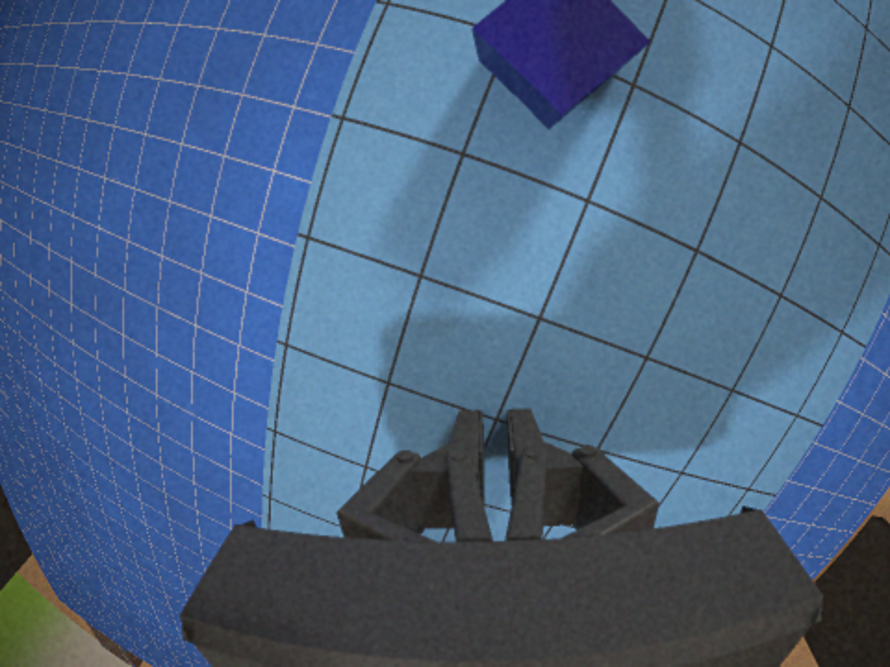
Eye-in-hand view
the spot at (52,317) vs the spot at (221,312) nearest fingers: spot at (221,312)
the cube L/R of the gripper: right
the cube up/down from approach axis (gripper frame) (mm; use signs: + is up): 115
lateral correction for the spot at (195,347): left
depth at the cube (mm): 83
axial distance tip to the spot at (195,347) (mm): 6
